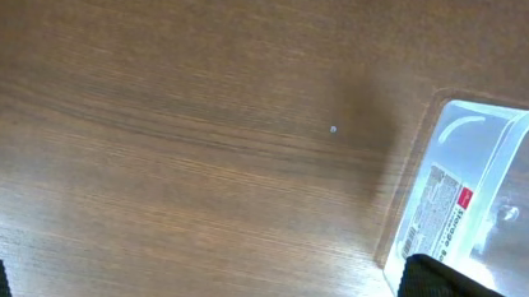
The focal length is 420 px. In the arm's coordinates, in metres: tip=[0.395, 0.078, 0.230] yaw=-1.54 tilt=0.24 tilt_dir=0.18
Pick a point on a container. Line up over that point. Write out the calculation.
Container: pixel (507, 216)
Where the gripper would land: (218, 109)
Offset right in the picture ≈ 0.244 m
Offset up in the picture ≈ -0.089 m
Picture right, in the arm's axes = (cos(yaw), sin(yaw)) = (cos(-1.54), sin(-1.54)) = (0.031, -1.000)
Picture up, in the arm's axes = (-sin(yaw), cos(yaw)) = (1.000, 0.031)
Move = offset right × picture right + offset up × picture up = 0.244 × (0.031, -1.000) + (-0.089) × (1.000, 0.031) = (-0.081, -0.247) m
Goal = tip + move = (0.395, 0.078) + (-0.081, -0.247) = (0.314, -0.169) m
Distance to move = √((-0.081)² + (-0.247)²) = 0.260 m
Lined up to begin with (within 0.02 m)? 0.260 ≥ 0.02, so no
